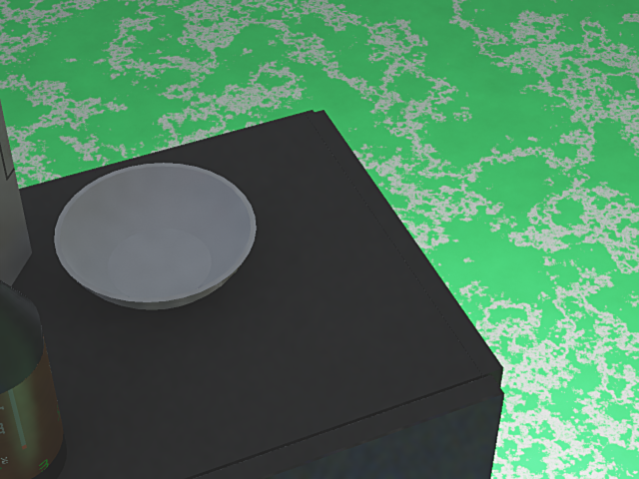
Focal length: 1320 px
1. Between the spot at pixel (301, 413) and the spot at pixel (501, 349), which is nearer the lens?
spot at pixel (301, 413)
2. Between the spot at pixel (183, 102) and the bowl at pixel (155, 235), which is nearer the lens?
bowl at pixel (155, 235)
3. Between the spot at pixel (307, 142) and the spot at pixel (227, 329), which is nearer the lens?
spot at pixel (227, 329)
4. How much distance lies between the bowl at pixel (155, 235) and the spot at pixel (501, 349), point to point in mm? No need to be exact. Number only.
766
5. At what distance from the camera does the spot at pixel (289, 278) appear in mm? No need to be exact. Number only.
750
